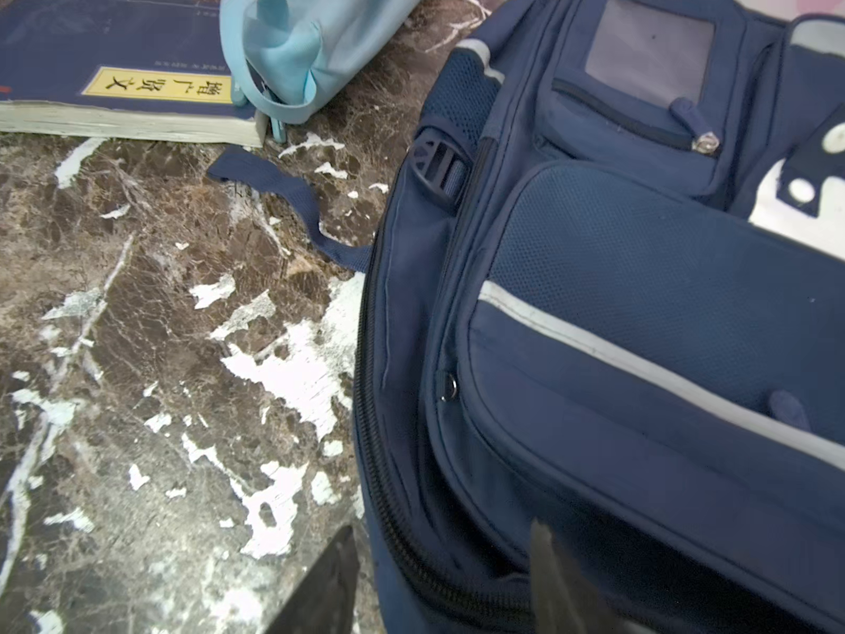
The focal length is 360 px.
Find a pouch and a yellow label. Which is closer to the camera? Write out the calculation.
Pouch: pixel (300, 49), depth ~ 19.7 cm
Yellow label: pixel (103, 82), depth ~ 23.1 cm
Compare the depths: 19.7 < 23.1
Closer to the camera: pouch
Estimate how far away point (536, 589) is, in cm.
8.5
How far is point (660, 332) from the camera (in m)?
0.162
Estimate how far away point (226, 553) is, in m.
0.156
